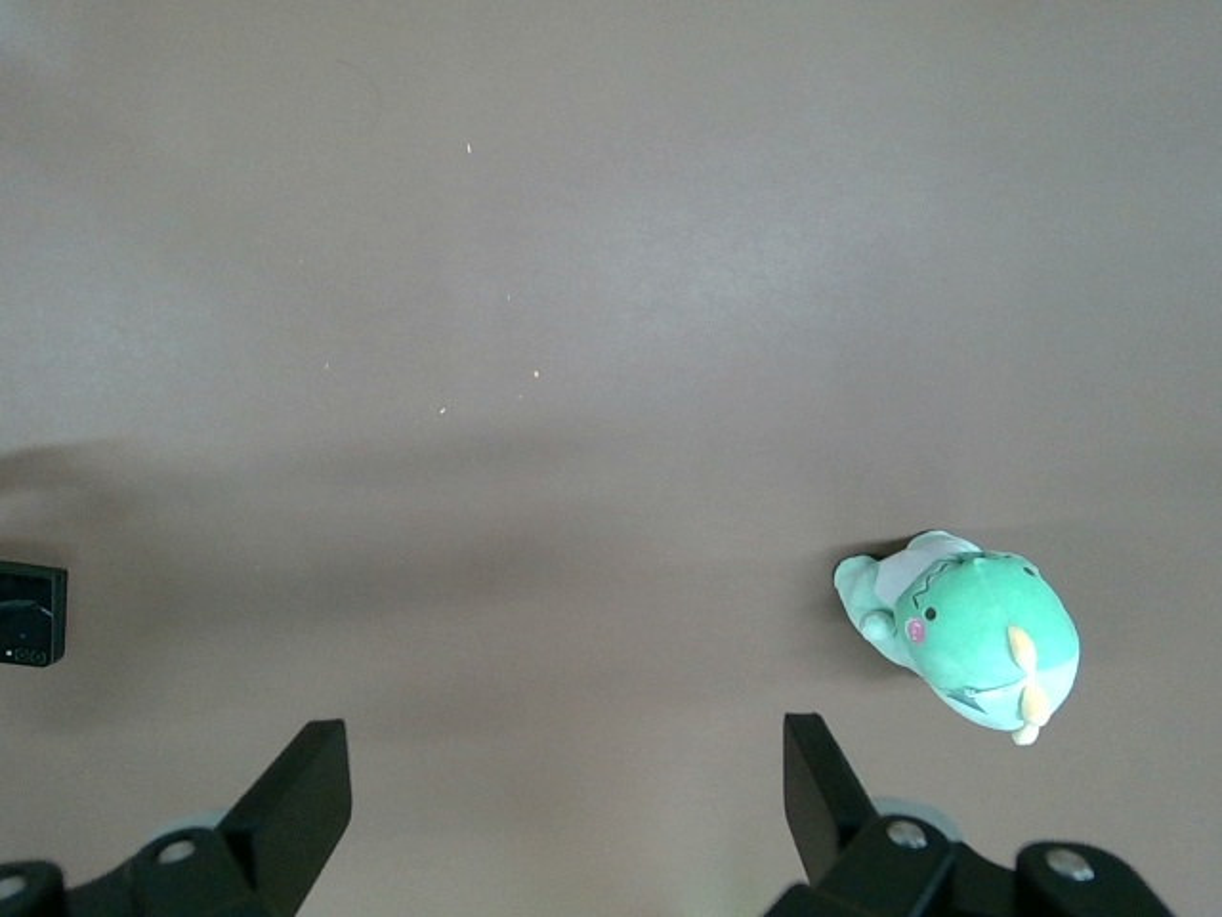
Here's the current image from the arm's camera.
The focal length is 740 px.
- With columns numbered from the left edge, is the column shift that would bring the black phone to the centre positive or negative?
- Positive
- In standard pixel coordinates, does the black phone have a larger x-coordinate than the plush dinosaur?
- No
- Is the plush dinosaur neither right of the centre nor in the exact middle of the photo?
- No
